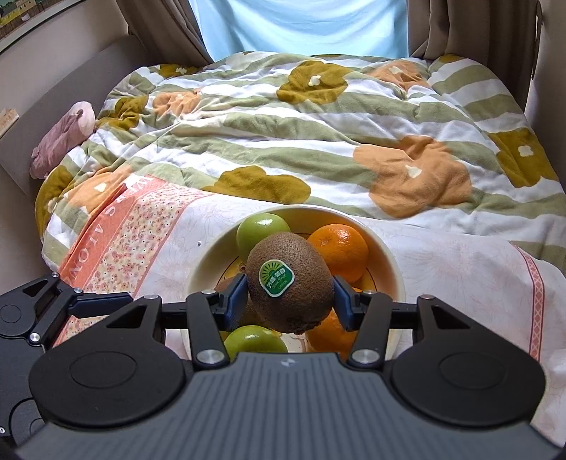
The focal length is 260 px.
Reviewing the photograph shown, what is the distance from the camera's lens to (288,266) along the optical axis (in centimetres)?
12.4

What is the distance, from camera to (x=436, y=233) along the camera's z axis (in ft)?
0.884

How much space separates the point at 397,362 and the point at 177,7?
163.5cm

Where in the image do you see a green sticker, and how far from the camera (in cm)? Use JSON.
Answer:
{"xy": [289, 283], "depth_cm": 11.9}

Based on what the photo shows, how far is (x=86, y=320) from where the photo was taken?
26.7 centimetres

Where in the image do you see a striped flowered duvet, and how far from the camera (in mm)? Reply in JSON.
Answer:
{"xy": [318, 141], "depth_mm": 634}

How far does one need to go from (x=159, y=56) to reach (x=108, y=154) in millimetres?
860

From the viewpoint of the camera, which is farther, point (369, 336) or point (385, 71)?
point (385, 71)

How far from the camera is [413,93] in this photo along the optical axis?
0.719 meters

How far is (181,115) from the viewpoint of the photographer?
901 mm

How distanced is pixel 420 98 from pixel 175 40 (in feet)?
4.415

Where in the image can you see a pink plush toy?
[60, 141]

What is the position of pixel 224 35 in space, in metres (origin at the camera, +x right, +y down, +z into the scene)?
(-0.366, -1.079, 1.260)

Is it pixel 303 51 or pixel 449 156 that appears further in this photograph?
pixel 303 51

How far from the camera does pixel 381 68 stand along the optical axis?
836mm

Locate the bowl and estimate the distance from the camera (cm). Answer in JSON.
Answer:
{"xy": [392, 268], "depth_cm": 21.0}

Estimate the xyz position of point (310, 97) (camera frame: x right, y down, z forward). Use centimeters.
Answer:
(7.5, -38.3, 77.6)

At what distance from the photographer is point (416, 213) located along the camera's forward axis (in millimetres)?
490

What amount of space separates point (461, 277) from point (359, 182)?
0.353m

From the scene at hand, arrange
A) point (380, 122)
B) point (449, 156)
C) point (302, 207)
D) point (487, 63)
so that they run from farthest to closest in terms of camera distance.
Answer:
1. point (487, 63)
2. point (380, 122)
3. point (449, 156)
4. point (302, 207)

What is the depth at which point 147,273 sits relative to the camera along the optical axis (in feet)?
0.976
